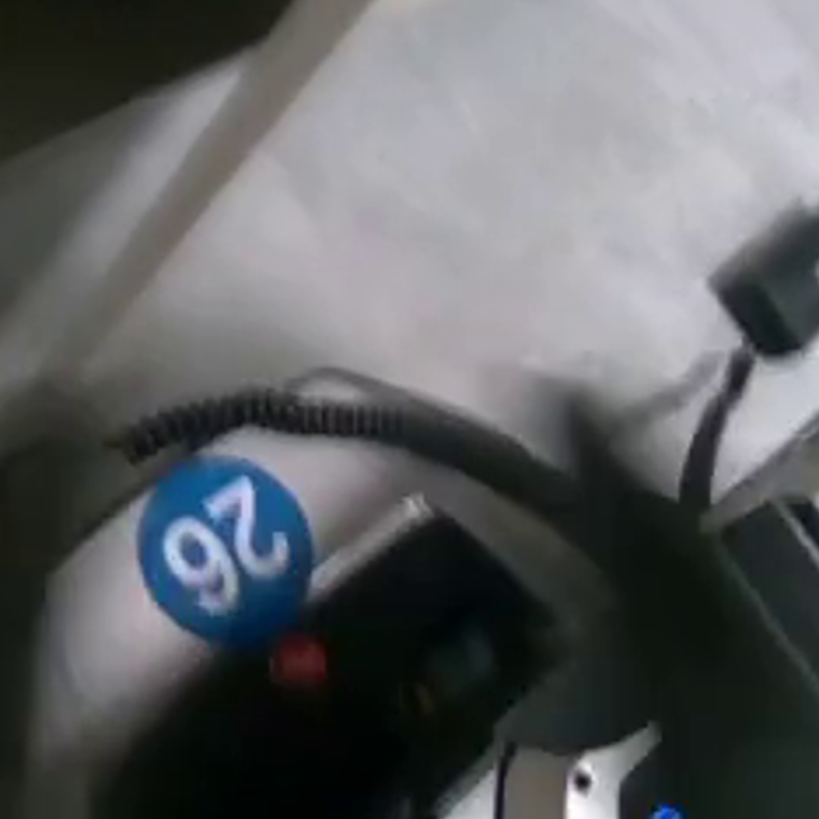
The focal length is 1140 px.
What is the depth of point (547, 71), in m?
1.102
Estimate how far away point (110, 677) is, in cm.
53.4
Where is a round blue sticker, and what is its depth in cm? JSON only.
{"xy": [229, 558], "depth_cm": 57.3}
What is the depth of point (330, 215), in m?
0.955
